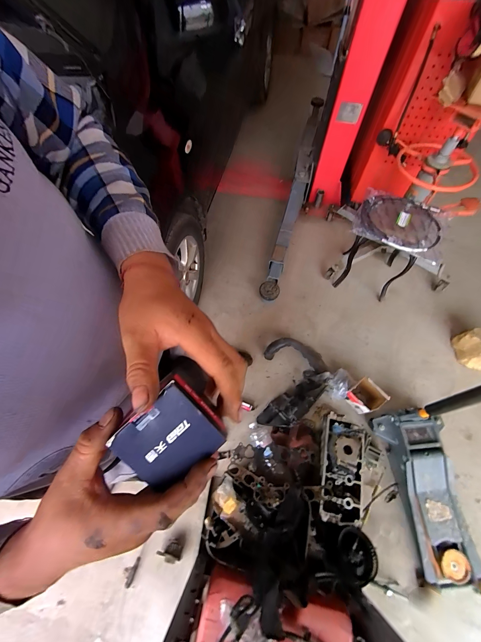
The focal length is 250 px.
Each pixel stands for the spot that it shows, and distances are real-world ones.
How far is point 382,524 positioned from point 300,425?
0.500 meters

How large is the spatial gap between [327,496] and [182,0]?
1.858m

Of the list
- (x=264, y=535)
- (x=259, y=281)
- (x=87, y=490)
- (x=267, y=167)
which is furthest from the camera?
(x=267, y=167)

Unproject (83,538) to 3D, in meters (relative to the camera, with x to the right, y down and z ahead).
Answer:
(-0.110, 0.152, 0.174)

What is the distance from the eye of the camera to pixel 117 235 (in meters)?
0.248

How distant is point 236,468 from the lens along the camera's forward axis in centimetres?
105.1

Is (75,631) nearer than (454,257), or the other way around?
(75,631)

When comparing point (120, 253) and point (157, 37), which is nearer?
point (120, 253)

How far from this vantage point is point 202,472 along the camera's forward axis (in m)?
0.185

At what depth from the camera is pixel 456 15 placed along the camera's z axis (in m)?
0.943

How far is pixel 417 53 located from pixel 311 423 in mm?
1708

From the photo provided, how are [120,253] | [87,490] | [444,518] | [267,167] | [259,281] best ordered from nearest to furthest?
[87,490], [120,253], [444,518], [259,281], [267,167]

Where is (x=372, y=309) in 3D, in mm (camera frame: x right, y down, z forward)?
(787, -68, 1487)

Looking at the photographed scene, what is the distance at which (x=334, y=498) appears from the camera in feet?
3.346

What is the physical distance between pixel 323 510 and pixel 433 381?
0.862 m

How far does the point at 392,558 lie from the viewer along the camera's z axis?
100.9 cm

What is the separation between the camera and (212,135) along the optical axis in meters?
1.576

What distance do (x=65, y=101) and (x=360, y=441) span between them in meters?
1.315

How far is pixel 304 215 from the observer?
1.792m

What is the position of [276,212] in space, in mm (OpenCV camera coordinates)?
(251, -744, 1714)

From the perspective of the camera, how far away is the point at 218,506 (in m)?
0.965

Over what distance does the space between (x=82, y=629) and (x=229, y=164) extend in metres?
2.564

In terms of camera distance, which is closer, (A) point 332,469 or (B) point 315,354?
(A) point 332,469
